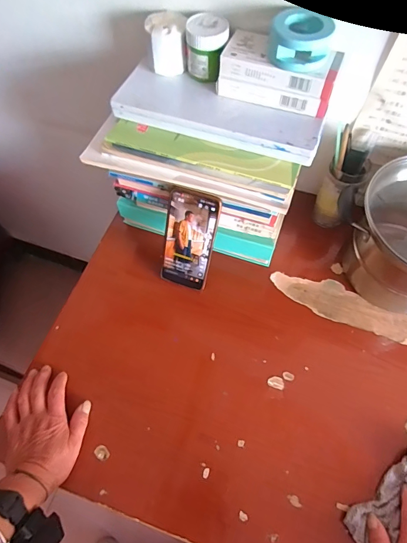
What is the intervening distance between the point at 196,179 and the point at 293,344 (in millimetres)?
289

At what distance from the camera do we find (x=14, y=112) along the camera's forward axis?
0.817 meters

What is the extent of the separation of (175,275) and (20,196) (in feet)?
2.369

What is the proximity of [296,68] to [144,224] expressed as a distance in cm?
34.9

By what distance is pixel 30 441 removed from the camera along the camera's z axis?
0.460 metres

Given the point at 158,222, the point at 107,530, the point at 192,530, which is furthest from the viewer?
the point at 107,530

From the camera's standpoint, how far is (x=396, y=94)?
490mm

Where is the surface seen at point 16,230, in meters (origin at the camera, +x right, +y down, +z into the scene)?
(-0.626, -0.138, 1.204)

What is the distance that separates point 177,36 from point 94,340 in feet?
1.469

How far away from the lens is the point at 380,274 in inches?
21.78

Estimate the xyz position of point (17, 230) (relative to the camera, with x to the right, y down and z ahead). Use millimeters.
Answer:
(-624, -138, 1204)

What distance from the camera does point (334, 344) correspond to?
56.1cm

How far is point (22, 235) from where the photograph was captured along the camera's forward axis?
1222 mm

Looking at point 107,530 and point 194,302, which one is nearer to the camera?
point 194,302

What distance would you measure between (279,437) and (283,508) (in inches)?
3.25

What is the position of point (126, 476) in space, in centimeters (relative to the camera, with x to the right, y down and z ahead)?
(-10.2, 27.2, 47.7)

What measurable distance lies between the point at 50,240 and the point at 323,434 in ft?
3.394

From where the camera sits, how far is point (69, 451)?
0.460m

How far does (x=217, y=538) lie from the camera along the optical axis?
442 millimetres

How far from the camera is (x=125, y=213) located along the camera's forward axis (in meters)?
0.636

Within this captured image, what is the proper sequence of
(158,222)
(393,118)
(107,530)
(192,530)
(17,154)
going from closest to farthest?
(192,530)
(393,118)
(158,222)
(17,154)
(107,530)

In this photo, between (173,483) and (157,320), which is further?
(157,320)
